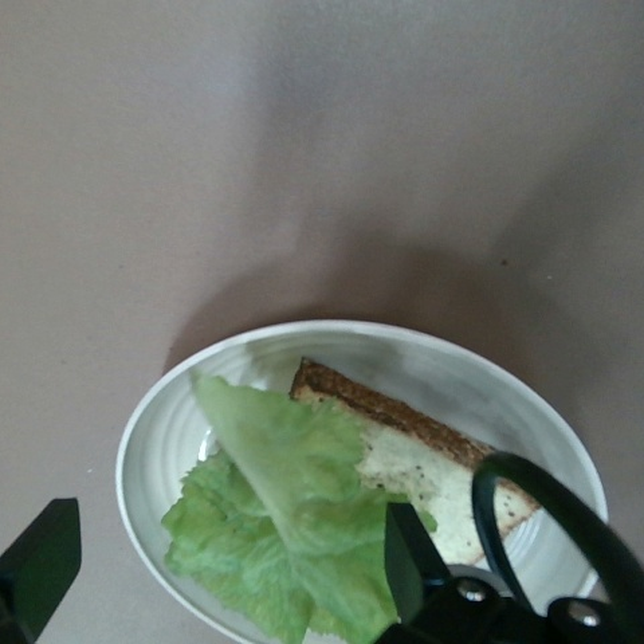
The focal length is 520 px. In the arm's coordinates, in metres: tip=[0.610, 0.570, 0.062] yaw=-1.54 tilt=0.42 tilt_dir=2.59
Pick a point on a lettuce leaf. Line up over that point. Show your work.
Lettuce leaf: at (281, 517)
Spot straight below the gripper: (248, 483)
Gap right in the image ≈ 0.013 m
Gap up in the image ≈ -0.006 m
Image right, in the arm's axes = (cos(yaw), sin(yaw)) = (cos(-1.54), sin(-1.54)) = (0.031, -1.000)
Image up, in the arm's axes = (-sin(yaw), cos(yaw)) = (1.000, 0.031)
Move = gap right × image right + gap up × image up = 0.013 × (0.031, -1.000) + (-0.006) × (1.000, 0.031) = (-0.006, -0.013) m
New position = tip + move = (0.610, 0.570) + (-0.006, -0.013) = (0.604, 0.557) m
Distance to move = √((-0.006)² + (-0.013)²) = 0.014 m
Already lined up (within 0.02 m)? 0.014 < 0.02, so yes
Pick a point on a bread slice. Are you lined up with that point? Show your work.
Bread slice: at (430, 450)
Spot straight below the gripper: (248, 483)
Gap right in the image ≈ 0.062 m
Gap up in the image ≈ -0.007 m, after correcting for the viewing angle (in raw pixels, the point is above the landing spot)
Image right, in the arm's axes = (cos(yaw), sin(yaw)) = (cos(-1.54), sin(-1.54)) = (0.031, -1.000)
Image up, in the arm's axes = (-sin(yaw), cos(yaw)) = (1.000, 0.031)
Move = gap right × image right + gap up × image up = 0.062 × (0.031, -1.000) + (-0.007) × (1.000, 0.031) = (-0.005, -0.062) m
New position = tip + move = (0.610, 0.570) + (-0.005, -0.062) = (0.605, 0.508) m
Distance to move = √((-0.005)² + (-0.062)²) = 0.062 m
Lined up (within 0.02 m)? 0.062 ≥ 0.02, so no
